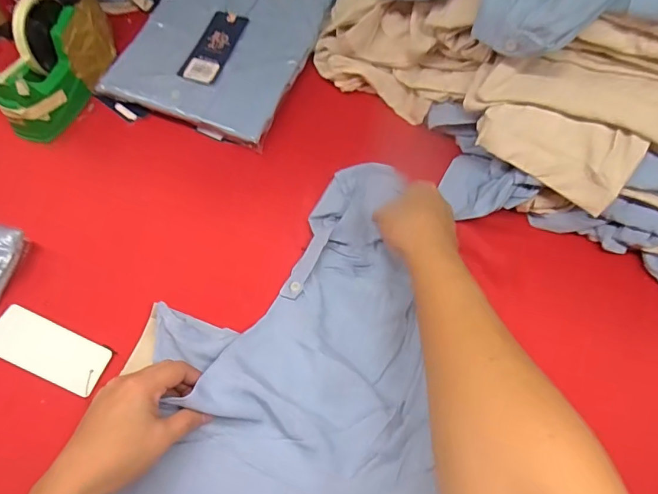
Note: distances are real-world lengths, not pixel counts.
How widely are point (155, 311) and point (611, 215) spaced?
0.452 meters

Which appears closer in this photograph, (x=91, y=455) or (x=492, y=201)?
(x=91, y=455)

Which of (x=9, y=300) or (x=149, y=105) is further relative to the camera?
(x=149, y=105)

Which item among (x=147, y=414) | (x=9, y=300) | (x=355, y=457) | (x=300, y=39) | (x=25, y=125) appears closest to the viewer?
(x=147, y=414)

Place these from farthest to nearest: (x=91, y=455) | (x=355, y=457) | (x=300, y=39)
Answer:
(x=300, y=39), (x=355, y=457), (x=91, y=455)

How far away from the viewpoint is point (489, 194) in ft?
1.613

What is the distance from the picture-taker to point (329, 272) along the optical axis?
449 millimetres

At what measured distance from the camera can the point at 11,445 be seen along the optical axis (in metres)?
0.418

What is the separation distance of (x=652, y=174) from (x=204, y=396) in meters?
0.448

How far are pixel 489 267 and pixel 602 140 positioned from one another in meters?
0.146

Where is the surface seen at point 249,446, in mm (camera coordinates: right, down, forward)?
(-68, 171, 368)

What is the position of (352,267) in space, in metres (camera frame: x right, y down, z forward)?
(0.021, 0.023, 0.459)

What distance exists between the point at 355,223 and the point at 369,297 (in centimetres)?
8.0

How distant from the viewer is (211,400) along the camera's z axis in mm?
358

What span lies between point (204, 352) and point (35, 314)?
20.3 cm

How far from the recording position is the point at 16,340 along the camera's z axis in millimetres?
432

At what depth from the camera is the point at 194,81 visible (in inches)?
21.53

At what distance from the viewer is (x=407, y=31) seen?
54.7 cm

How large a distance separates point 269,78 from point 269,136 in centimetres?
8.3

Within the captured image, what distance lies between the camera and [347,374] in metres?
0.396

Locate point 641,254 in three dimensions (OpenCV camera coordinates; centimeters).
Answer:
(31.5, 1.0, 48.8)

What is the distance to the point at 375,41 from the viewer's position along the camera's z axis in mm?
566

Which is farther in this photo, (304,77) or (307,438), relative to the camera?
(304,77)
